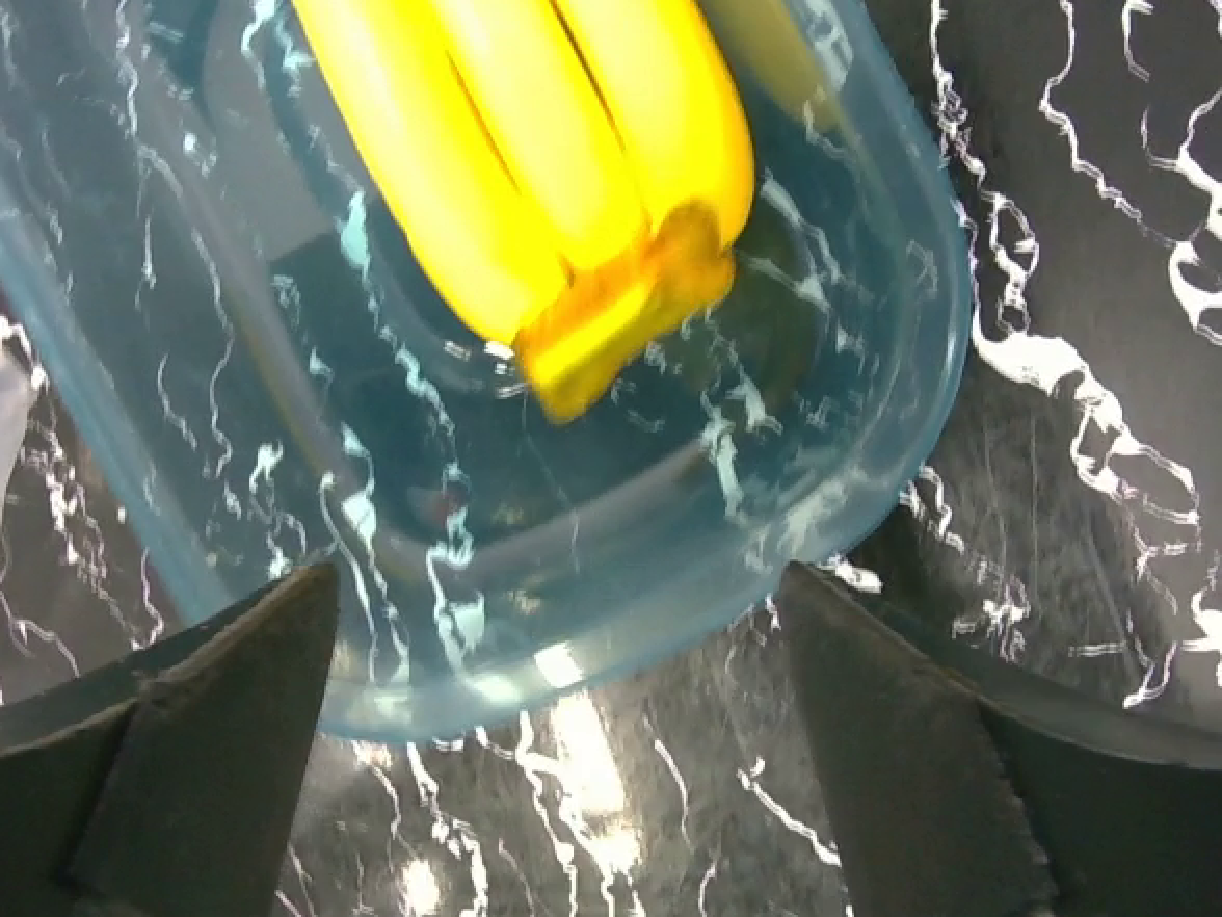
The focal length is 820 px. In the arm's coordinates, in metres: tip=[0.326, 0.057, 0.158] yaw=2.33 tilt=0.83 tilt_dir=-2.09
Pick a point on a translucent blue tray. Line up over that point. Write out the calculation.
Translucent blue tray: at (281, 402)
Where the gripper would land: (686, 493)
Offset right in the image ≈ -0.164 m
Offset up in the image ≈ 0.035 m
Image right, in the arm's axes = (cos(yaw), sin(yaw)) = (cos(2.33), sin(2.33)) = (-0.688, 0.725)
Image up, in the arm's axes = (-sin(yaw), cos(yaw)) = (-0.725, -0.688)
Move = offset right * image right + offset up * image up = -0.164 * (-0.688, 0.725) + 0.035 * (-0.725, -0.688) = (0.087, -0.143) m
Goal = tip + move = (0.326, 0.057) + (0.087, -0.143) = (0.413, -0.086) m
Length of the move = sqrt(0.087^2 + (-0.143)^2) = 0.167 m
Already lined up (within 0.02 m)? 0.167 >= 0.02, so no
